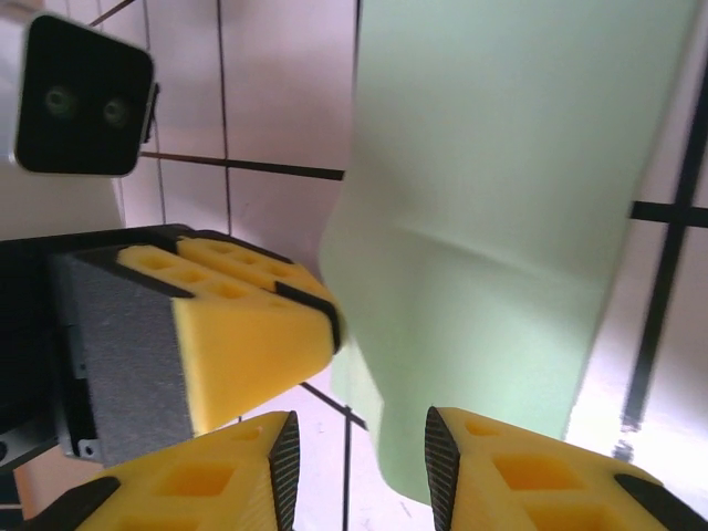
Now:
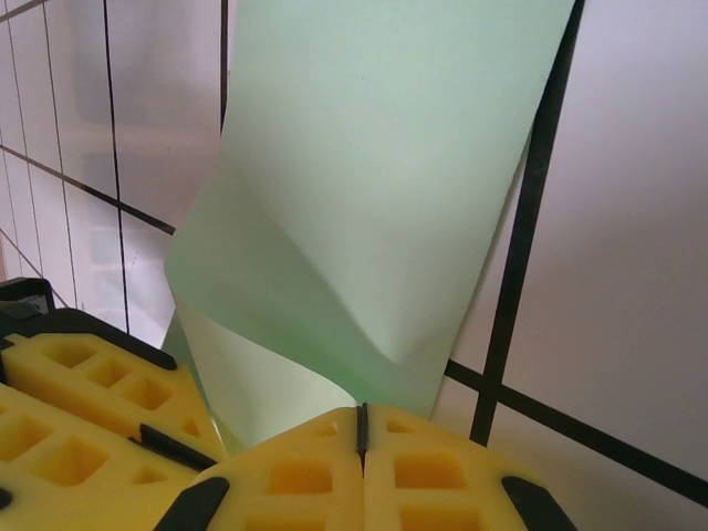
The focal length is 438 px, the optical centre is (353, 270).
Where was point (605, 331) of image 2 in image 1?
out of view
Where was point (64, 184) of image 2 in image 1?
[160, 162]
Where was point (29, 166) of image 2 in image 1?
hidden
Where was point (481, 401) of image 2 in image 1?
[669, 231]
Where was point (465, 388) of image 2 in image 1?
[649, 224]
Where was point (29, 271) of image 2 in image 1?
hidden
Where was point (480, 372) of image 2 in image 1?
[667, 202]
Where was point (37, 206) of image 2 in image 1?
[125, 193]
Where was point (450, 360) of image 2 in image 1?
[631, 200]
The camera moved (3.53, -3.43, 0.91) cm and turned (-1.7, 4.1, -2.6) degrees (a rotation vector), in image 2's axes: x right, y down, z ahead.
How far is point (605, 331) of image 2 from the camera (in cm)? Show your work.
Same point in image 1: out of view, so can't triangulate
Depth by eye ≈ 6.9 cm
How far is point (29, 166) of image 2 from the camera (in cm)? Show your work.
Same point in image 1: hidden, so can't triangulate
Depth by eye ≈ 34.1 cm
